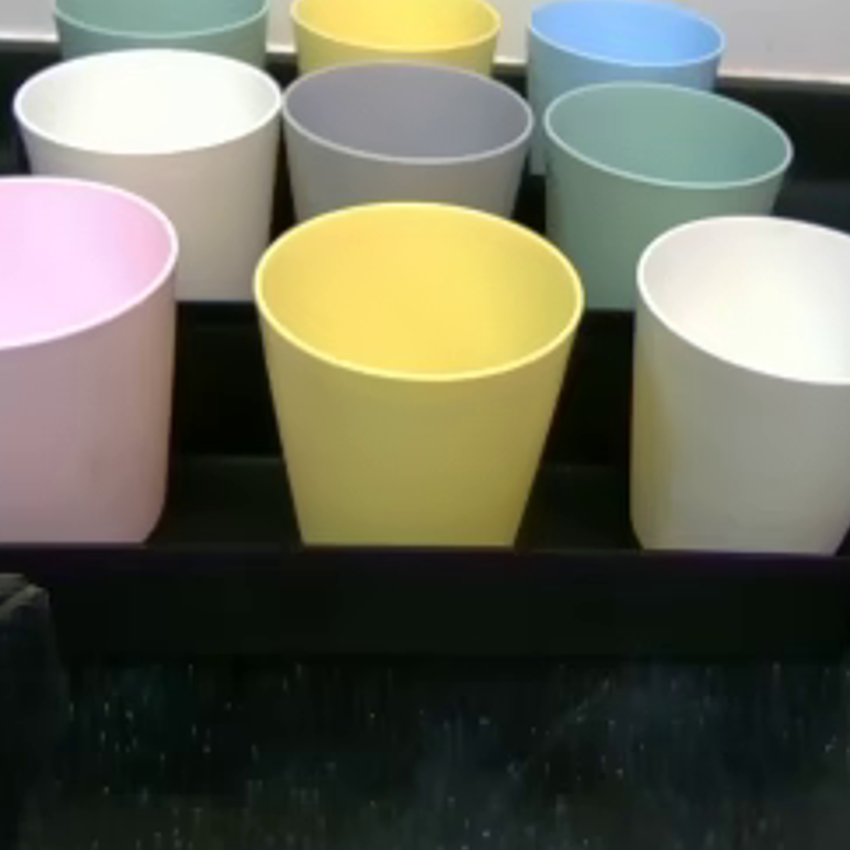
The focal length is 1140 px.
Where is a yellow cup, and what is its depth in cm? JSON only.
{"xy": [414, 295], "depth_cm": 31.1}
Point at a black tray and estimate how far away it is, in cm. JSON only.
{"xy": [222, 592], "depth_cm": 26.6}
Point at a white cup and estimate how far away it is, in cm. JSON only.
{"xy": [788, 316], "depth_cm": 32.9}
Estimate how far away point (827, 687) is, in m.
0.296
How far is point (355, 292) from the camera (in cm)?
29.9
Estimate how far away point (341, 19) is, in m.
0.464
